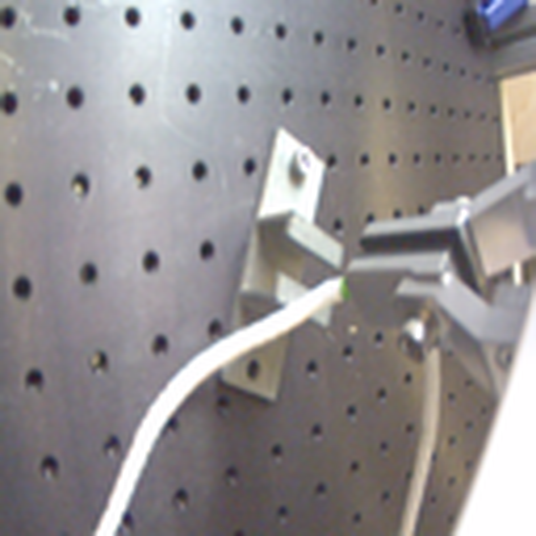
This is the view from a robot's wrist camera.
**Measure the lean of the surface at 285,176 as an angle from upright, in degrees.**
89

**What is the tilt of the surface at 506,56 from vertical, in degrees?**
20

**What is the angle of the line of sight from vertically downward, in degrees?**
35

